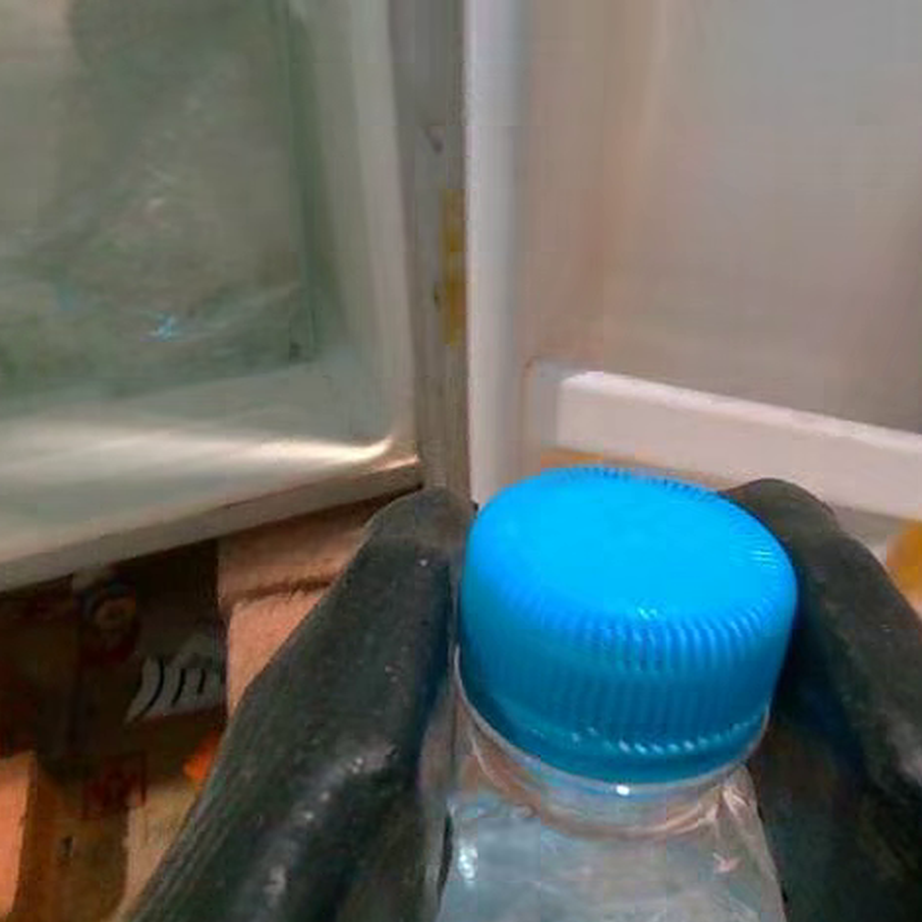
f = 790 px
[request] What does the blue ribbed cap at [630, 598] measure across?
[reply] Roughly 29mm
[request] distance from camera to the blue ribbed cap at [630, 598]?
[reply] Roughly 64mm
